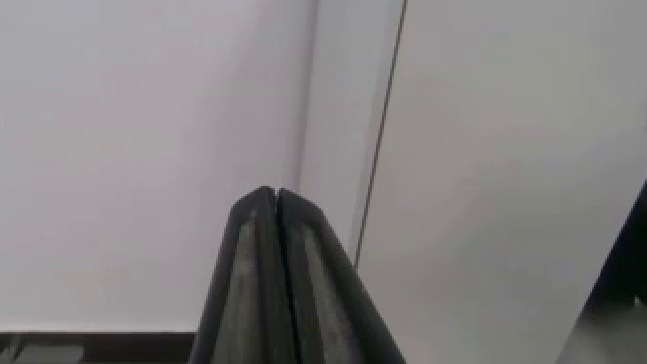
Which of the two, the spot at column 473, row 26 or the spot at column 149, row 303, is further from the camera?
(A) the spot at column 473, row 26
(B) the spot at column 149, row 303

B

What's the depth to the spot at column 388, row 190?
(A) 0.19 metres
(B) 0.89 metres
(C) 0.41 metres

C

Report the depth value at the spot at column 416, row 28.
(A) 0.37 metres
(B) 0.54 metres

A

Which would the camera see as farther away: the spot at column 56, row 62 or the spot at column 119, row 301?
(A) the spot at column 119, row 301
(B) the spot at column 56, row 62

A

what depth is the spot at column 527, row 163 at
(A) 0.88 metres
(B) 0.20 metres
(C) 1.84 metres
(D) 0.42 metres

D

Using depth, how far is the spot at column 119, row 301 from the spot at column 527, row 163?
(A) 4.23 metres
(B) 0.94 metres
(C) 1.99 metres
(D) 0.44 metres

D

